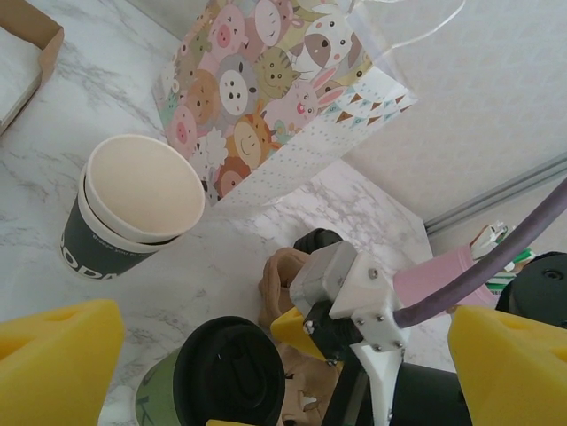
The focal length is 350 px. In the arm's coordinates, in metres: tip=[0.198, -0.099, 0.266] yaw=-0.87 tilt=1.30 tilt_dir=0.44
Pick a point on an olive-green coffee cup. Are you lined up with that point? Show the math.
Olive-green coffee cup: pixel (152, 401)
Going straight down, the gripper lands at: (41, 420)
Gap right in the image ≈ 0.054 m
Gap up in the image ≈ 0.012 m
Image right, in the arm's axes = (cos(yaw), sin(yaw)) = (cos(-0.87), sin(-0.87)) = (0.645, -0.764)
Image up, in the arm's axes = (-sin(yaw), cos(yaw)) = (0.764, 0.645)
Move = gap right × image right + gap up × image up = 0.054 × (0.645, -0.764) + 0.012 × (0.764, 0.645) = (0.044, -0.034) m
Goal = tip + move = (0.198, -0.099) + (0.044, -0.034) = (0.242, -0.133) m
Length of the move = √(0.044² + (-0.034)²) = 0.056 m
Lined up (within 0.02 m)? 0.056 ≥ 0.02, so no
